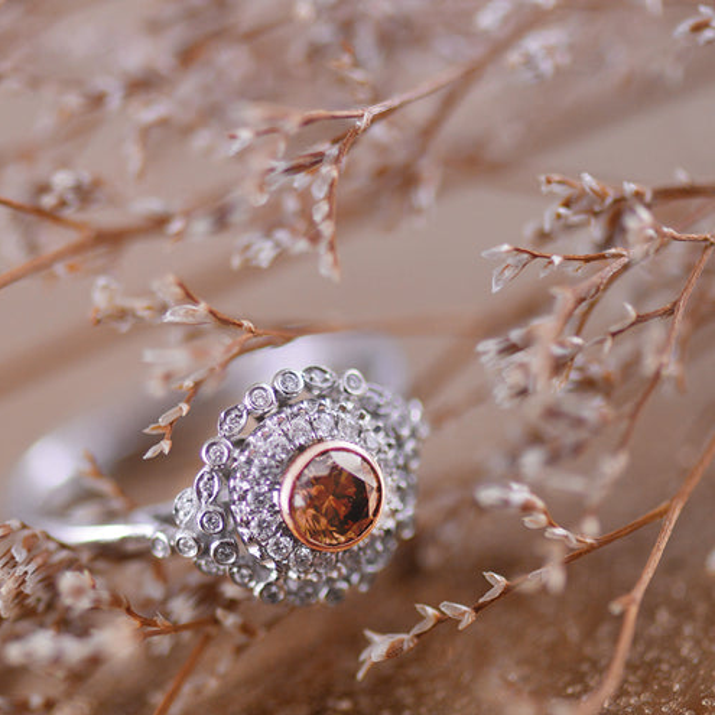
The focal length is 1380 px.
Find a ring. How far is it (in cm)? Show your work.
Location: (260, 473)
Edges: (9, 510), (416, 449)
Apparent span = √((416 − 9)² + (510 − 449)²) = 412 px
Actual span ≈ 2.1 cm
Depth = focal length × actual span / apparent span = 1380 × 2.1 / 412 = 7.0 cm
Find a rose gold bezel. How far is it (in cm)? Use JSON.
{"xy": [299, 470], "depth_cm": 6.8}
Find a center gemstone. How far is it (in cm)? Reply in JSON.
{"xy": [331, 496], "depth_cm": 6.8}
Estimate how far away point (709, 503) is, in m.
0.083
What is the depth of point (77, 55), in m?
0.097
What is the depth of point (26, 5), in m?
0.092
